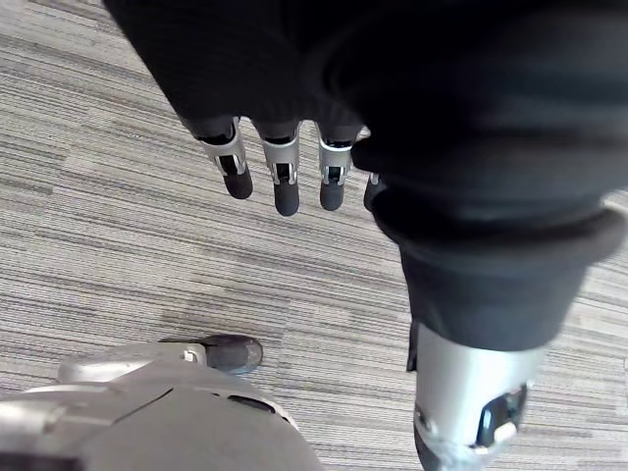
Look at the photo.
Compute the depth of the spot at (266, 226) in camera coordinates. 63.9 centimeters
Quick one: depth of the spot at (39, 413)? 11.3 centimeters
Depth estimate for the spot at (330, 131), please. 13.0 centimeters
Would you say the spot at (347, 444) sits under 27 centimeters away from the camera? no
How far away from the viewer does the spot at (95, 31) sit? 61.3 centimeters
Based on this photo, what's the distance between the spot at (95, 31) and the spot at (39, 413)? 80.9 centimeters
